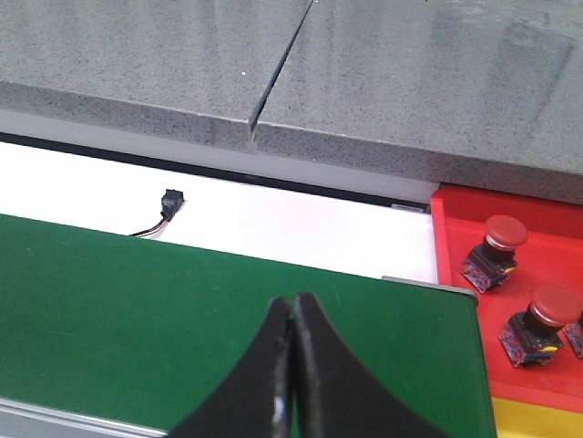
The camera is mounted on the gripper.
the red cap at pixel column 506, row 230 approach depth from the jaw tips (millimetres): 284
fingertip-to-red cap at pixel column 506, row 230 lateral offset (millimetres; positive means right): +195
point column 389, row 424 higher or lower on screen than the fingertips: lower
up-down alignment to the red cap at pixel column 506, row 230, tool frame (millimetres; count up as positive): -93
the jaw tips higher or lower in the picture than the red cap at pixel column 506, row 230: lower
